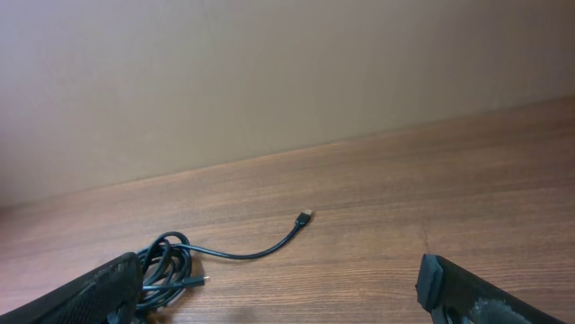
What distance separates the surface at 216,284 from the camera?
35.2cm
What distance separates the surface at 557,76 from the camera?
51.0cm
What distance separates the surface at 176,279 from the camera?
35.9cm
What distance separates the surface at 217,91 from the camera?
61.2cm
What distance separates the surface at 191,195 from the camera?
58.3cm
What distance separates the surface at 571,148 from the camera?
39.6cm
